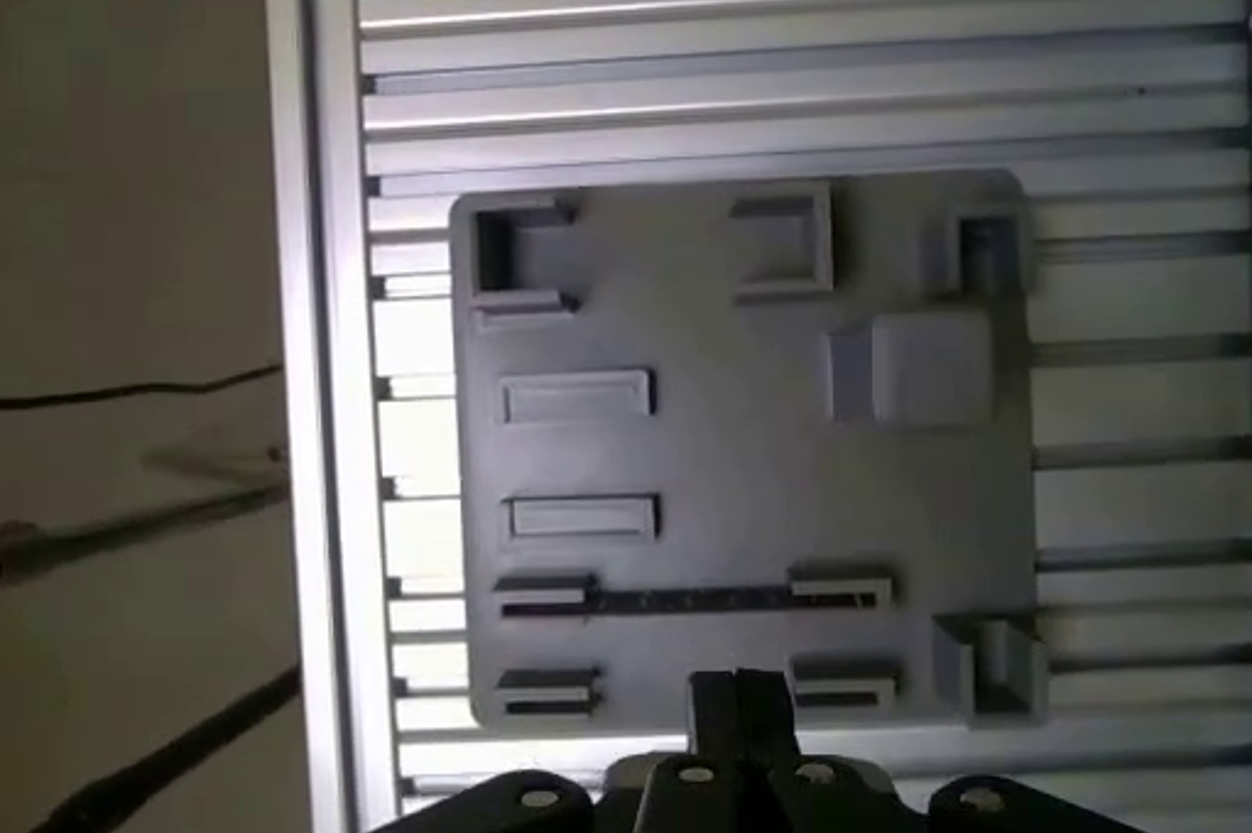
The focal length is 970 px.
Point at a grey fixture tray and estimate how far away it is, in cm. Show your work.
Pixel: (746, 415)
Endpoints: (464, 465), (1030, 445)
Apparent size = √((1030 - 464)² + (465 - 445)²) = 566 px
Actual size ≈ 21.5 cm
Distance from the camera = focal length × actual size / apparent size = 970 × 21.5 / 566 = 36.8 cm
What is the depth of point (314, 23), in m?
0.381
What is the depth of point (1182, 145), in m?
0.365
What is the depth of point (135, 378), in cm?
119.3
